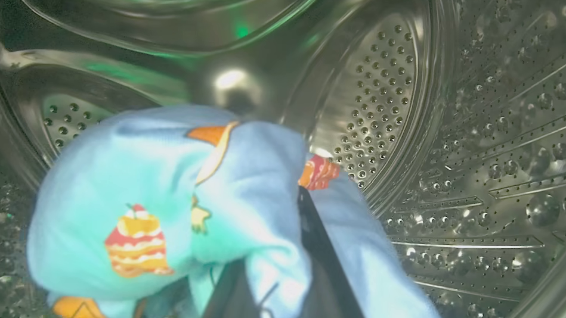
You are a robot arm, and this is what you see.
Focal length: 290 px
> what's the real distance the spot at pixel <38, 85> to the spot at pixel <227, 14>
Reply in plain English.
Around 212 mm, point to point.
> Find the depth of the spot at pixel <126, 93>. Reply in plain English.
It's roughly 320 mm from the lens.
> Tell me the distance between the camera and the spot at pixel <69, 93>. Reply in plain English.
Maybe 313 mm.
